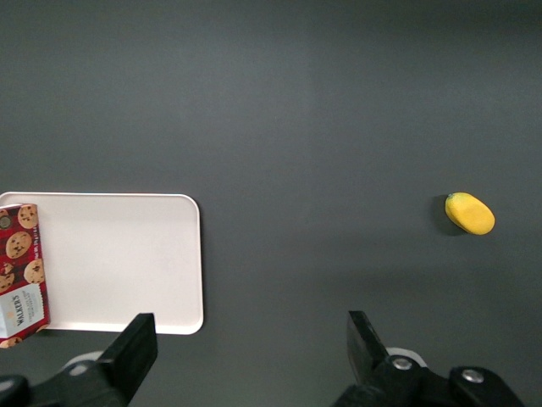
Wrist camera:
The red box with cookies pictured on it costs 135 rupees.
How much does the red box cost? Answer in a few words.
135 rupees
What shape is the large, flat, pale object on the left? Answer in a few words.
Rectangle with rounded corners
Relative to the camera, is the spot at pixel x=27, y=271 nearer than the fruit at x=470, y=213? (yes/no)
no
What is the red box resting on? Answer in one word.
Tray
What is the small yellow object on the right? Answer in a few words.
A piece of fruit
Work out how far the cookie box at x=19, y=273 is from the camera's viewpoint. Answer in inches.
22.8 inches
